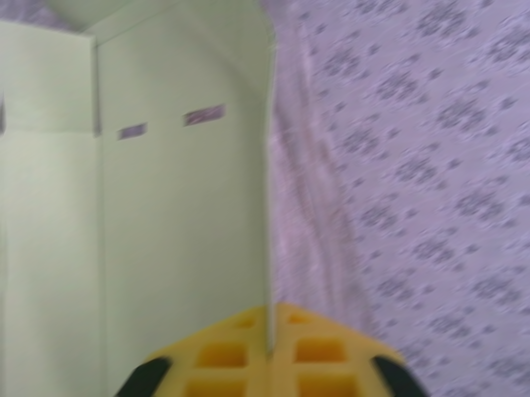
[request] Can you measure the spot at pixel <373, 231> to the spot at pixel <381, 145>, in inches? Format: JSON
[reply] {"result_in": 5.2}
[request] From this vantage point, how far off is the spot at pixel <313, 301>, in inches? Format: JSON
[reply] {"result_in": 14.5}
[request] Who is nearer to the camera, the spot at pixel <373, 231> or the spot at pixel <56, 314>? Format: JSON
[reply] {"result": "spot at pixel <56, 314>"}
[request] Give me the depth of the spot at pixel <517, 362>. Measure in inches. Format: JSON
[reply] {"result_in": 16.9}
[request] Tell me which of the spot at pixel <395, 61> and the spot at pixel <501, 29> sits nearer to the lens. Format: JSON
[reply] {"result": "spot at pixel <501, 29>"}
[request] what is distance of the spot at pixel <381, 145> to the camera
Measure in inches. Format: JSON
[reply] {"result_in": 18.1}
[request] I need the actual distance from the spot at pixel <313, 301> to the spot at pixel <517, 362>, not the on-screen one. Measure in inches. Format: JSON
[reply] {"result_in": 12.0}
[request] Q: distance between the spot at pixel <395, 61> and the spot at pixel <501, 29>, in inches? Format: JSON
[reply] {"result_in": 4.5}
